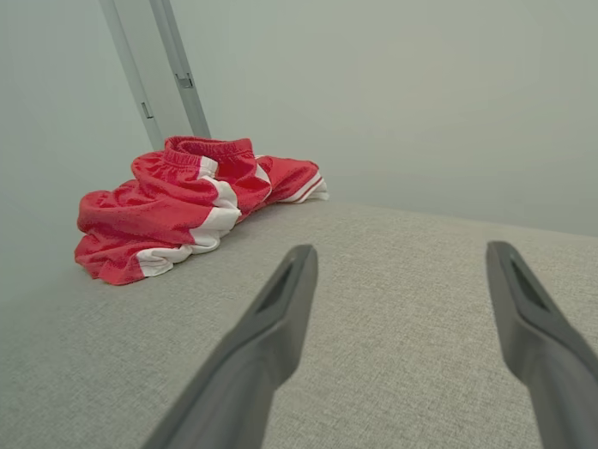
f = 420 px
**Question:** From where this photo was taken, how far away is the spot at 441,410? Answer in millimeters.
**Answer:** 216 millimetres

**Question:** Given the spot at 541,199 and the spot at 445,211, return the one farther from the camera.
**Answer:** the spot at 445,211

**Question:** Tell which is farther away: the spot at 262,330 or the spot at 380,79.
**Answer:** the spot at 380,79

**Question:** How far from the camera would you say the spot at 316,111 is? Answer in millimeters.
**Answer:** 870 millimetres

**Question:** i need the depth for the spot at 324,162
Answer in millimeters.
**Answer:** 912 millimetres

**Question:** Estimate how far the spot at 441,410 lies from the spot at 541,199 in the physical scene. Answer in millimeters.
**Answer:** 541 millimetres

